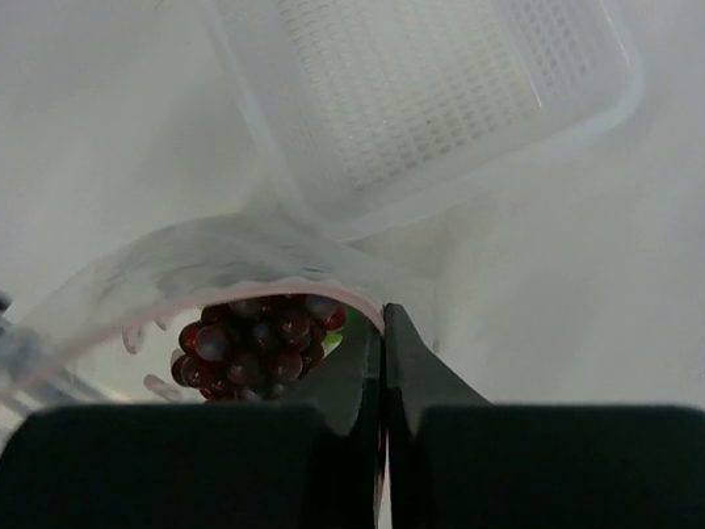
(1) Is the white perforated tray at x=411, y=64 beyond where the jaws end up after a 50cm advance along their pointing direction?
Solution: No
(2) The white perforated tray at x=411, y=64, left or right of the fingertips, and how much, in cm? Reply in plain English.
Solution: My estimate is 2.3cm to the right.
